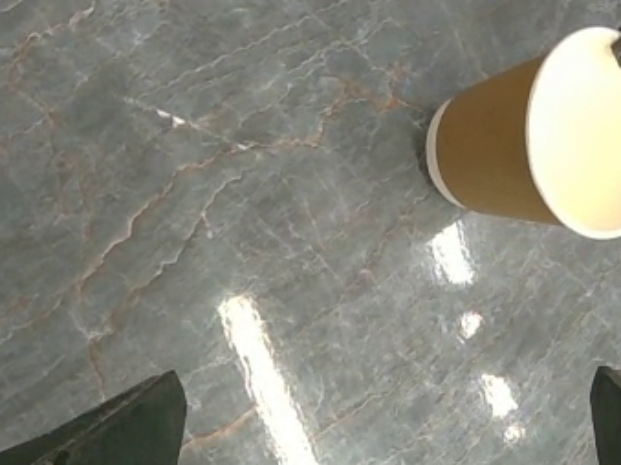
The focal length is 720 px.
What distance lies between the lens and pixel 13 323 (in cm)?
29.5

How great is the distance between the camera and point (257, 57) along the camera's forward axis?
13.81 inches

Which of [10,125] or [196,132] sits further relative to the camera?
[196,132]

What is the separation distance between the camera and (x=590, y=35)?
29.4 centimetres

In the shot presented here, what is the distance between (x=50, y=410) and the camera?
296 millimetres

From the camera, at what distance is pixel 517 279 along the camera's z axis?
401mm

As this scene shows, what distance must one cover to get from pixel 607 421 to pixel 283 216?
0.753 ft

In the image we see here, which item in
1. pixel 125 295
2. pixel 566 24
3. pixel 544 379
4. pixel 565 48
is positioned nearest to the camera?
pixel 565 48

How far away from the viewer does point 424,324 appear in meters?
0.372

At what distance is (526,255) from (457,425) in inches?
4.20

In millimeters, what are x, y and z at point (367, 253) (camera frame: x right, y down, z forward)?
(29, 11, 363)

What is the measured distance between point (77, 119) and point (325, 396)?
165mm

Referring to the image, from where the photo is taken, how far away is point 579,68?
29.6 centimetres

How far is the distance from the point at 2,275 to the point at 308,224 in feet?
0.439

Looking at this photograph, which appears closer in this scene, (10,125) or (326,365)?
(10,125)

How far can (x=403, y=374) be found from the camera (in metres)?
0.363

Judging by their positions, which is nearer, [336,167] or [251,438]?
[251,438]

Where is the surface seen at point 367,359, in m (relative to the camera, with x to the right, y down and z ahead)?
(0.029, 0.064, 0.356)

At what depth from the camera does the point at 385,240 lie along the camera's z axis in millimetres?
368

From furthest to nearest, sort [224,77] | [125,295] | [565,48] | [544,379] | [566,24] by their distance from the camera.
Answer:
[566,24], [544,379], [224,77], [125,295], [565,48]

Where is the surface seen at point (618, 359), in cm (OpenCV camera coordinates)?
(19.3, 7.9, 42.7)

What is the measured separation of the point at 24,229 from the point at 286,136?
0.404ft

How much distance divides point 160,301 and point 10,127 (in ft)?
0.297
